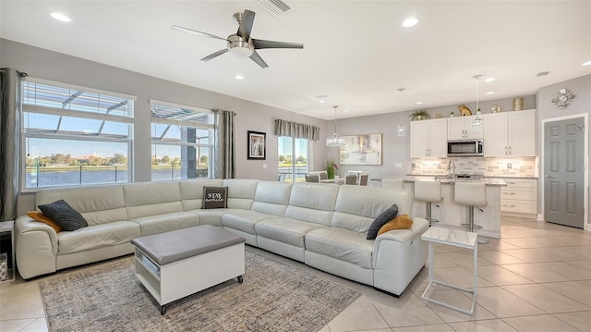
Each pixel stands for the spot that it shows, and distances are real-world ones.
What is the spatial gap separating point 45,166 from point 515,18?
6072 mm

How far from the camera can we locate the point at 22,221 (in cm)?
290

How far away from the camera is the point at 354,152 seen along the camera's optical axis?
27.6 ft

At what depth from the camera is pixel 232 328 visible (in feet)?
6.44

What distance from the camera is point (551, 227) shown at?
4859 millimetres

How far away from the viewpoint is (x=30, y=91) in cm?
338

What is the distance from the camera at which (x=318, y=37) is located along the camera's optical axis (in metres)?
3.00

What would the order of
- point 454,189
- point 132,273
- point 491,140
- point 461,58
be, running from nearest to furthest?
point 132,273, point 461,58, point 454,189, point 491,140

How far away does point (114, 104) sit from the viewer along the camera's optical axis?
13.5 feet

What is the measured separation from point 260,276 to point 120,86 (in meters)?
3.74

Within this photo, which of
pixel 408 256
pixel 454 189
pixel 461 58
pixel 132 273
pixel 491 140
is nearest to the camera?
pixel 408 256

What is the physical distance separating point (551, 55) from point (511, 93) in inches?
93.3

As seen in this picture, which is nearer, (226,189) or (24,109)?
(24,109)

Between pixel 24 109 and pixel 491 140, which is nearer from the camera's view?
pixel 24 109

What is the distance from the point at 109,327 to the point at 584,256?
554 cm

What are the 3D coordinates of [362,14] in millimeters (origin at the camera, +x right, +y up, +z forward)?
(673, 1523, 2531)

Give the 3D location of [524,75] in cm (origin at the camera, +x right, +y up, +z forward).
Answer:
(396, 156, 435)

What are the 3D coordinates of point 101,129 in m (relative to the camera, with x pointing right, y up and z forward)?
(-3.10, 0.59, 4.01)

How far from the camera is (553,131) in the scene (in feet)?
16.6

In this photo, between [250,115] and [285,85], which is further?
[250,115]

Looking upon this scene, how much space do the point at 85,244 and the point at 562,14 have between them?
19.0ft

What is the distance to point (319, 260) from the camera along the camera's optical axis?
293 cm

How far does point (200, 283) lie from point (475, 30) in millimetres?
3937
